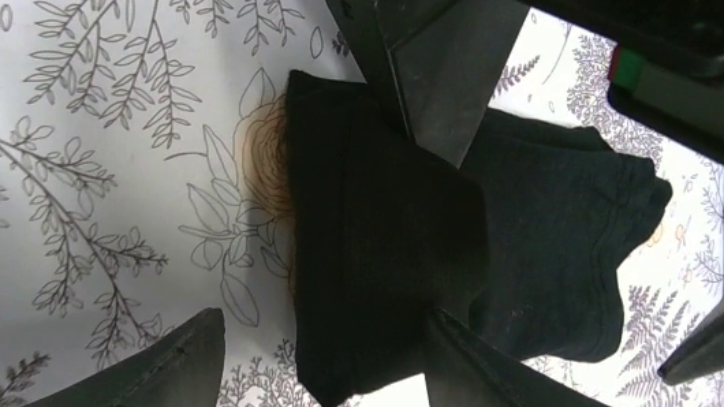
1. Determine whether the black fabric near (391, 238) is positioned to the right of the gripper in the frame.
yes
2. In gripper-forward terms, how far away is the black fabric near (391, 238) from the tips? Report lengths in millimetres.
16 millimetres
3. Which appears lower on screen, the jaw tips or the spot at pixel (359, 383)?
the spot at pixel (359, 383)
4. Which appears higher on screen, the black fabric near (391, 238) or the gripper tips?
the black fabric near (391, 238)
